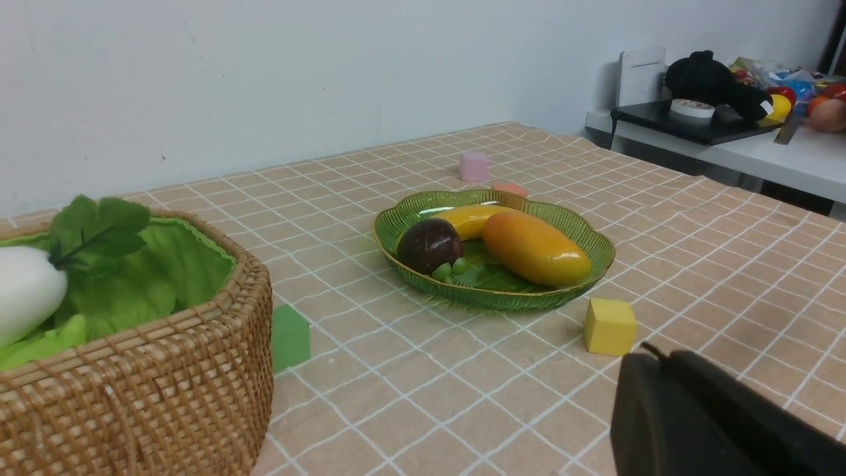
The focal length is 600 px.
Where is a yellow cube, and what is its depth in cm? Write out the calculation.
Position in the image: (609, 326)
Edges: (607, 355), (614, 300)
Span in pixels = √((614 - 607)² + (355 - 300)²) = 55 px
Actual span ≈ 5.0 cm
Distance from the camera = focal length · actual span / span in pixels = 600 · 5.0 / 55 = 54.5 cm
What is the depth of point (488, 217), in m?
0.653
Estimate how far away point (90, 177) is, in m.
0.714
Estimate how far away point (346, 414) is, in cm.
43.1
